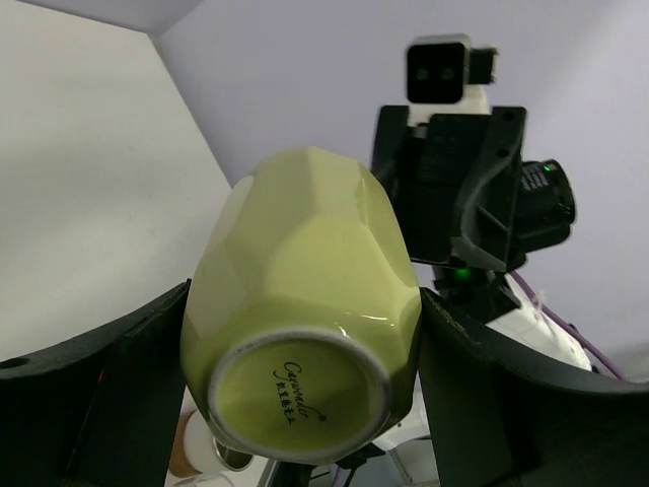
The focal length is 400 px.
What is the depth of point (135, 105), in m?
0.617
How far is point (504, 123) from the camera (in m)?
0.236
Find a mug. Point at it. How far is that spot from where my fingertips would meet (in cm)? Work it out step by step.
Where the fingertips would meet: pixel (307, 293), depth ≈ 14.9 cm
Mug: pixel (298, 340), depth ≈ 9.1 cm
Forward = object depth - fingertip depth = 9.1 - 14.9 = -5.8 cm
Right of the fingertips ≈ 0.0 cm
Down from the fingertips ≈ 0.4 cm
Total distance = √(forward² + right² + down²) = √((-5.8)² + 0.0² + 0.4²) = 5.8 cm
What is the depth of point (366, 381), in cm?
9.9
